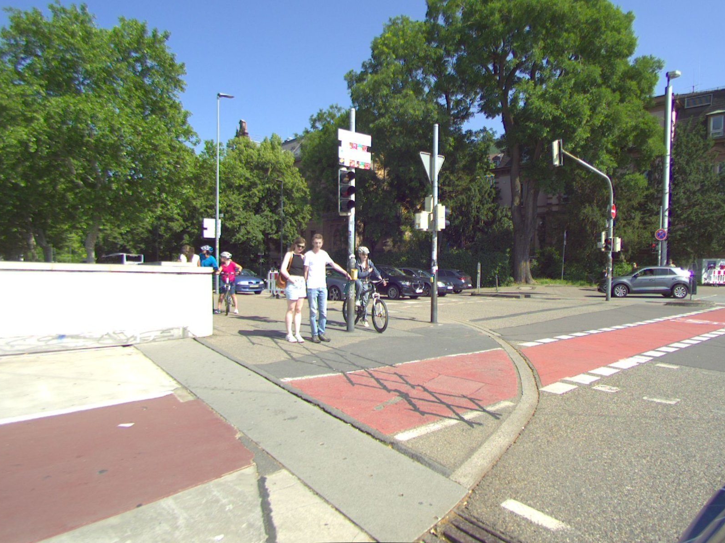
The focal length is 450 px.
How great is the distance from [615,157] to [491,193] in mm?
15576

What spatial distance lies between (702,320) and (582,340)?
622cm

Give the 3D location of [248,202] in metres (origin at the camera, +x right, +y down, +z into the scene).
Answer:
(-11.27, -6.61, 44.93)

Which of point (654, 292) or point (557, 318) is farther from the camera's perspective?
point (654, 292)

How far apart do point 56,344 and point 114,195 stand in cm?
2565

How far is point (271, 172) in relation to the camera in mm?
49128

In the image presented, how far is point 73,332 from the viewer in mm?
6136

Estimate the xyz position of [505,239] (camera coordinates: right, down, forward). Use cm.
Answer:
(1019, -223, 3177)

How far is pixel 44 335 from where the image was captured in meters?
5.95

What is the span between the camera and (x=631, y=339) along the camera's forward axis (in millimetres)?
8934

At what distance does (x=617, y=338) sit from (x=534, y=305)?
7.41 meters

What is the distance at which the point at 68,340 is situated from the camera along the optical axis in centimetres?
612

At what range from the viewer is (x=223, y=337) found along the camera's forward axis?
7.44m

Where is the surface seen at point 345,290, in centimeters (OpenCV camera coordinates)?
(-30, 32, 799)

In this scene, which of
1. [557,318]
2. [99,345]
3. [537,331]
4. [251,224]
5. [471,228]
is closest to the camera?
[99,345]

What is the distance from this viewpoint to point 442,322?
442 inches

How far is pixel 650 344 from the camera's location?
331 inches

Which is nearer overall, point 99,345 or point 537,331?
point 99,345

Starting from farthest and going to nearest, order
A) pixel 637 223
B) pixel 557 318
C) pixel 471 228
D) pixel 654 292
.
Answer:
pixel 471 228, pixel 637 223, pixel 654 292, pixel 557 318

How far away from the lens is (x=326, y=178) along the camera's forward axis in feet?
109

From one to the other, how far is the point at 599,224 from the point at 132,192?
2940cm

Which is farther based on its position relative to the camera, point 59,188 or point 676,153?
point 59,188

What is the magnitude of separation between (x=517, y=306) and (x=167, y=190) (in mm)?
28273
